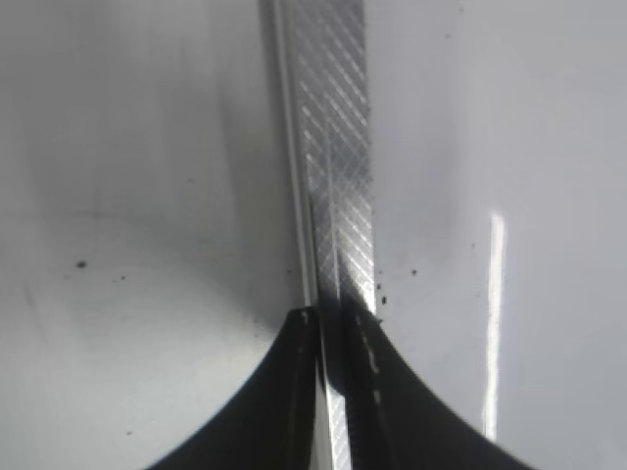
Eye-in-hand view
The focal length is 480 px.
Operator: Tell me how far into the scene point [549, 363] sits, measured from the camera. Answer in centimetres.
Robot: Maybe 14.5 cm.
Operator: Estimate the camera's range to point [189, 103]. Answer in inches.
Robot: Maybe 3.9 in.
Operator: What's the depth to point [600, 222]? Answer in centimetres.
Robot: Around 13.1 cm.
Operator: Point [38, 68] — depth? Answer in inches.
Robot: Around 3.6 in.
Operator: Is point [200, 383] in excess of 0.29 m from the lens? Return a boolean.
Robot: False
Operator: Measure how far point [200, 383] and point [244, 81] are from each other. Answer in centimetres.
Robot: Roughly 7.4 cm.
